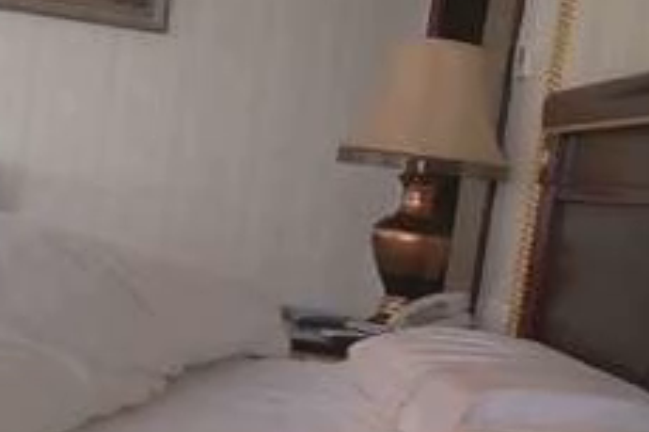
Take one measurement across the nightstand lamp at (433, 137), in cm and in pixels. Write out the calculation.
Physical size ≈ 57.0 cm
Edges: (373, 253), (480, 48)
Size in the image = √((480 − 373)² + (253 − 48)²) = 231 px
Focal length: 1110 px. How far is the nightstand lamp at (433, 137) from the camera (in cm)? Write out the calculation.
Depth = focal length × physical size / size in the image = 1110 × 57.0 / 231 = 273.9 cm
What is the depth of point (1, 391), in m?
1.142
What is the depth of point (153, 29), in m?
3.864
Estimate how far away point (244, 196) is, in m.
3.998
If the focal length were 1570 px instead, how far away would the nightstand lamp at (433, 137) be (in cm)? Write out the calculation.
Depth = focal length × physical size / size in the image = 1570 × 57.0 / 231 = 387.4 cm
